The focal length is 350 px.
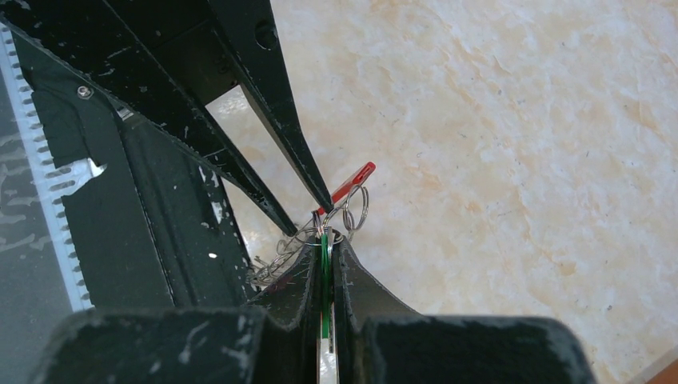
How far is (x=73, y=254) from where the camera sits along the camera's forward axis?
26.0 centimetres

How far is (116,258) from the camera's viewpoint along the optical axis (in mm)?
262

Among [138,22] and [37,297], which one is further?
[37,297]

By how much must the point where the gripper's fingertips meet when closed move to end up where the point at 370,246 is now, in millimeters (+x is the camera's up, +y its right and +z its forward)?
(-25, 32, 157)

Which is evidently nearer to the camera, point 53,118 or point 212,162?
point 212,162

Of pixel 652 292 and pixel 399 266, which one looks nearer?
pixel 399 266

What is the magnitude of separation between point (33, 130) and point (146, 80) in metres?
0.247

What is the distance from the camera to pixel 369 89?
13.14 inches

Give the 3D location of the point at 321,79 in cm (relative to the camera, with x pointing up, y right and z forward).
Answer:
(10.9, -1.7, 32.7)

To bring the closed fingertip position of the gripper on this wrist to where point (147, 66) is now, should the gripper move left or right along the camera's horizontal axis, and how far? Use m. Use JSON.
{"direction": "left", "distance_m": 0.053}

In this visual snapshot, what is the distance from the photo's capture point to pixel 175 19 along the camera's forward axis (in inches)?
4.55

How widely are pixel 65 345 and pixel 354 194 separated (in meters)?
0.285

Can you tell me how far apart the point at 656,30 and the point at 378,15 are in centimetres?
35.1

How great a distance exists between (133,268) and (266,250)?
0.333 ft

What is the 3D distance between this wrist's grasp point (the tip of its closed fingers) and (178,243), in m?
0.179

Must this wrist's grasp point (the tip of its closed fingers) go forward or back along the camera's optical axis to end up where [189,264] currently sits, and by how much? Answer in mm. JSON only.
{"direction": "forward", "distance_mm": 126}

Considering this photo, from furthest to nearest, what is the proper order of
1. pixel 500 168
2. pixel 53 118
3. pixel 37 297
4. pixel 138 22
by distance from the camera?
pixel 500 168 → pixel 53 118 → pixel 37 297 → pixel 138 22

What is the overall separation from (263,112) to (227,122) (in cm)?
19.0

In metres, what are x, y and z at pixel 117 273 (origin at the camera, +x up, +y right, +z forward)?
(-0.060, -0.169, 0.260)

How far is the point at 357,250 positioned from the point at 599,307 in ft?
0.814

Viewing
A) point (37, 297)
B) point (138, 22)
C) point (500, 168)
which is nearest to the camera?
point (138, 22)

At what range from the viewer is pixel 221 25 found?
0.106 metres

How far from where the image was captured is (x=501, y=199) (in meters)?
0.337

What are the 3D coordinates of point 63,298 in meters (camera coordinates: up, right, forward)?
(-0.077, -0.205, 0.254)

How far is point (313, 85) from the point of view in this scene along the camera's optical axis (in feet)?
1.065

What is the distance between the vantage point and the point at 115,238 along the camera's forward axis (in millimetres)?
265

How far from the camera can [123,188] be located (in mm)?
273
